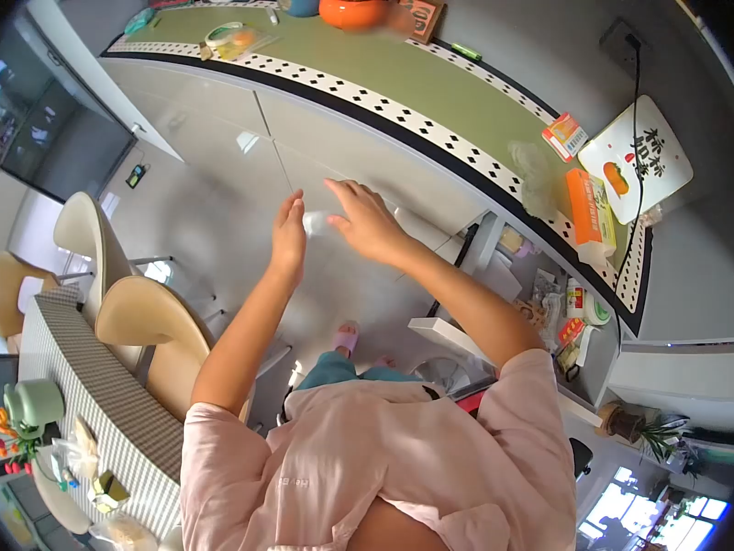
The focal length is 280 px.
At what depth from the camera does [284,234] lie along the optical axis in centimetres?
33.7

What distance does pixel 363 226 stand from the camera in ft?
1.13

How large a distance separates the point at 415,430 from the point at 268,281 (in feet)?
0.80

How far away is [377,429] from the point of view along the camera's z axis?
300mm

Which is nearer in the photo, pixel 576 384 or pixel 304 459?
pixel 304 459

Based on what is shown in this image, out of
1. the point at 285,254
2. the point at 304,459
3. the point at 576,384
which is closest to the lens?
the point at 304,459

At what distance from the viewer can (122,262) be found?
61.3cm

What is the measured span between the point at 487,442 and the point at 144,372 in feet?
3.53

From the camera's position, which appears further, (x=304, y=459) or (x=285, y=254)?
(x=285, y=254)

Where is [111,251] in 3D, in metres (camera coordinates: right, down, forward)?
(-0.706, -0.070, 0.535)

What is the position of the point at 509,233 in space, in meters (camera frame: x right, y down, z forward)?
(0.279, -0.083, 0.499)

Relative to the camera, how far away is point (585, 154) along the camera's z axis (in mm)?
391

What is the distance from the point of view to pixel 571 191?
38.0 cm

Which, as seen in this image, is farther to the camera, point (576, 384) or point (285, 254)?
point (576, 384)

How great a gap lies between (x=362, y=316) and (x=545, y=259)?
100.8 cm

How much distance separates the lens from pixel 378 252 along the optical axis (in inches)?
13.53

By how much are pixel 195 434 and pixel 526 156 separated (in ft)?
1.94

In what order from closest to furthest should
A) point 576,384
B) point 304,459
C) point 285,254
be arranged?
point 304,459
point 285,254
point 576,384

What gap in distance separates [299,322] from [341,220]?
111.4 centimetres

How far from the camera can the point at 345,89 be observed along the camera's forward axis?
391mm

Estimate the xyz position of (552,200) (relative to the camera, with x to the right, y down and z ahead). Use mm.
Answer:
(301, -122, 373)

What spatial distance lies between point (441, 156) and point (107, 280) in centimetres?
82.2

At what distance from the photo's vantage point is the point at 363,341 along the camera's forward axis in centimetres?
151.5
